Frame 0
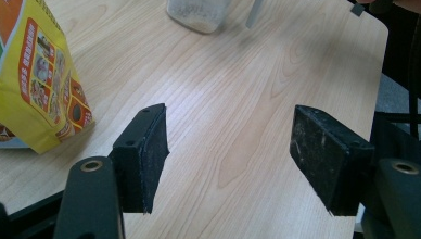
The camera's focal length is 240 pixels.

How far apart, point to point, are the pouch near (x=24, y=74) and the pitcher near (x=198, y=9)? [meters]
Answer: That's roughly 0.209 m.
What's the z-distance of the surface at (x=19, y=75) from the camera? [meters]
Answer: Estimated at 0.107 m.
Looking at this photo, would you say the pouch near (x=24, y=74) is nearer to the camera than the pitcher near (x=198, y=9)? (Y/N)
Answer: Y.
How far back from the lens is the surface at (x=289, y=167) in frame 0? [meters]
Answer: Estimated at 0.234 m.
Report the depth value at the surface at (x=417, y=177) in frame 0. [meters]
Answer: The camera is 0.062 m from the surface at (x=417, y=177) in frame 0.
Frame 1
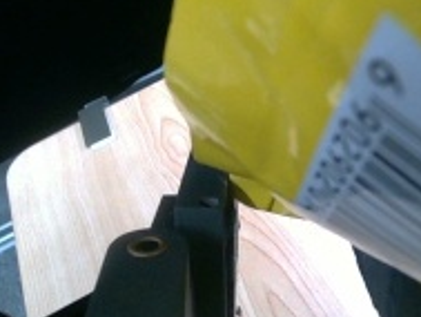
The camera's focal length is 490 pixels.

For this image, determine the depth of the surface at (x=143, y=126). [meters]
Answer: That's 0.368 m.
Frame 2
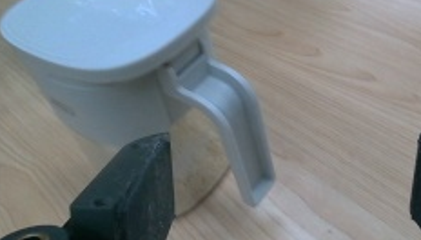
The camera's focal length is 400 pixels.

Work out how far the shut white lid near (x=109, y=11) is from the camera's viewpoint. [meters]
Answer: Approximately 0.170 m.
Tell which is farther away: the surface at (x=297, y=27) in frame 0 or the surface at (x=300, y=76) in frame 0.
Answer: The surface at (x=297, y=27) in frame 0 lies farther out.
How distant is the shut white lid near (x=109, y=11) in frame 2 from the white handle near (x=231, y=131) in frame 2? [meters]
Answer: Estimated: 0.070 m.
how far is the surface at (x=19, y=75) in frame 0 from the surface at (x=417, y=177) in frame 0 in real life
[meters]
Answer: My estimate is 0.154 m.
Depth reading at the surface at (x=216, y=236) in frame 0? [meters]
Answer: 0.183 m, roughly.
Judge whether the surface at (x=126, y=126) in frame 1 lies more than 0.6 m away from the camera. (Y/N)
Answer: N.
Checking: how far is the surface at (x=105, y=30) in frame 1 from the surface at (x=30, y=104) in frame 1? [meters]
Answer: I'd say 0.262 m.
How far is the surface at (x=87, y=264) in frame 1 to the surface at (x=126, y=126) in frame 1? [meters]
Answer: Roughly 0.115 m in a straight line.
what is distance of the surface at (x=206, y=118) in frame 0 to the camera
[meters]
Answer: The depth is 0.235 m.
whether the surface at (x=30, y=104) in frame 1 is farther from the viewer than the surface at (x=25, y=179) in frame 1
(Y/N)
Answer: Y.
